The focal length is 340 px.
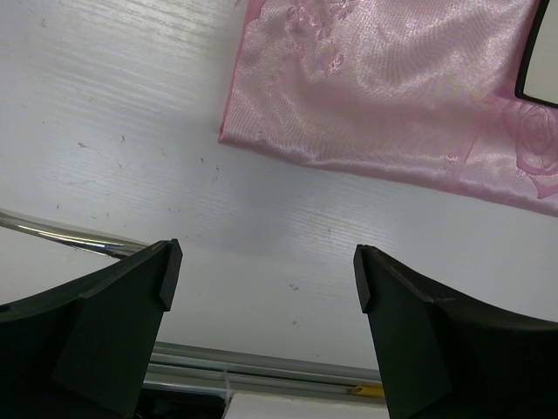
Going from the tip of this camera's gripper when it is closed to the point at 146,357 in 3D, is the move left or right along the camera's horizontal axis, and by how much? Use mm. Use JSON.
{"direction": "left", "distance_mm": 42}

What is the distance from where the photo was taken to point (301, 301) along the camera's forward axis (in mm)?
299

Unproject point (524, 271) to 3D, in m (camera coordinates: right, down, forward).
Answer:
(0.229, 0.054, 0.316)

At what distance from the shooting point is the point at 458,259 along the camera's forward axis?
11.80 inches

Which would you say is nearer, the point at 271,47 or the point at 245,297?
the point at 271,47

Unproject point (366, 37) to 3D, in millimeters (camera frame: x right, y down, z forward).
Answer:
(54, -107, 208)

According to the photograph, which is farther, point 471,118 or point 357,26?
point 471,118

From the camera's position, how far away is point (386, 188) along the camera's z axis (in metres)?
0.259

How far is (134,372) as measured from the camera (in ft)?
0.371

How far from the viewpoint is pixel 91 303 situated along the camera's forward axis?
86 millimetres

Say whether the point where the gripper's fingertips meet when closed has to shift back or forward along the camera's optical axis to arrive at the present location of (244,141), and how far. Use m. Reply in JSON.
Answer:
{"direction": "forward", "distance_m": 0.072}

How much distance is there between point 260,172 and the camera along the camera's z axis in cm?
24.1

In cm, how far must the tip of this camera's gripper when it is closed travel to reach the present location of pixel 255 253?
12.3

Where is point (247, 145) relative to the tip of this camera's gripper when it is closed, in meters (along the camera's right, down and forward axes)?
(-0.015, -0.061, 0.075)

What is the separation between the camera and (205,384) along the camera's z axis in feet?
1.085

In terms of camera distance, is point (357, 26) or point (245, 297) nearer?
point (357, 26)

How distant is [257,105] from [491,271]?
259mm

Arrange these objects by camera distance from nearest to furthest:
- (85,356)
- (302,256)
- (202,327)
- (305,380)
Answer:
(85,356), (302,256), (202,327), (305,380)

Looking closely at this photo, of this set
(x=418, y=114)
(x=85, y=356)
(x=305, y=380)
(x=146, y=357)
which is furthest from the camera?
(x=305, y=380)

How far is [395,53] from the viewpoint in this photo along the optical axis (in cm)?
21.3

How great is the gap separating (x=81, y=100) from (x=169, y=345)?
0.689ft

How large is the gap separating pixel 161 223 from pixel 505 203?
27.0 centimetres

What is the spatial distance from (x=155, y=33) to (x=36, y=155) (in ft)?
0.359

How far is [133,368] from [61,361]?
1.63 inches

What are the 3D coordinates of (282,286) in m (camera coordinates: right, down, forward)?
(0.002, 0.062, 0.289)

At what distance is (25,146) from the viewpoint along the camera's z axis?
0.213m

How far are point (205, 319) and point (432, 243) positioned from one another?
20.4 centimetres
